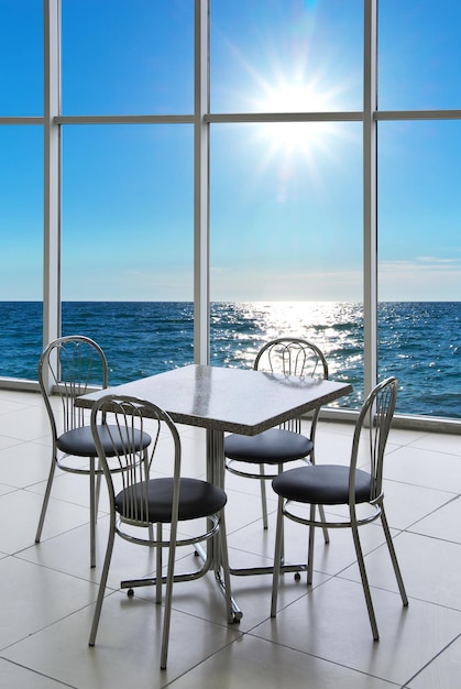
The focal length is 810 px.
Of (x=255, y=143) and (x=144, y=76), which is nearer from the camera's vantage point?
(x=255, y=143)

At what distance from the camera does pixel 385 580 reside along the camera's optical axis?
9.53 feet

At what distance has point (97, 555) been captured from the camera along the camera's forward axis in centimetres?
310

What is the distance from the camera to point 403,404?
17984 mm

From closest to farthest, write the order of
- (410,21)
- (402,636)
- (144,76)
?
(402,636)
(410,21)
(144,76)

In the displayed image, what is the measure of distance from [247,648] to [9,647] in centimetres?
71

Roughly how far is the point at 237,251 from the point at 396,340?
385cm

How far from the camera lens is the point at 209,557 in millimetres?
2895

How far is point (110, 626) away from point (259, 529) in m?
0.98

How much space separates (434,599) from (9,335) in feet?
56.7

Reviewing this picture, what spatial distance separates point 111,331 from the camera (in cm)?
2052

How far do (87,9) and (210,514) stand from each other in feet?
48.0

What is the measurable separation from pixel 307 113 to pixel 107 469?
349 centimetres

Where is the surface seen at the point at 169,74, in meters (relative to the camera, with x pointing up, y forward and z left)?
(5.51, 16.61, 1.23)

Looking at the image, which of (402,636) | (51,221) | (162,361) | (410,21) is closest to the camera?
(402,636)

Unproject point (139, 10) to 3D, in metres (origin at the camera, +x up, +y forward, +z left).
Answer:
(6.83, 16.66, 1.87)

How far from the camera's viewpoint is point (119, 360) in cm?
2097

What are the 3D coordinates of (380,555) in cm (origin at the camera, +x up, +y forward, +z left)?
(-81, 313, -58)

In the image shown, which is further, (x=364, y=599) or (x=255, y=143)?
(x=255, y=143)

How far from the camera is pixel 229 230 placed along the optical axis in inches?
658

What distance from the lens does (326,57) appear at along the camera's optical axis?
7.94m

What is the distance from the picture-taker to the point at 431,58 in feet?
44.7

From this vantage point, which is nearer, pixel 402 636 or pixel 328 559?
pixel 402 636
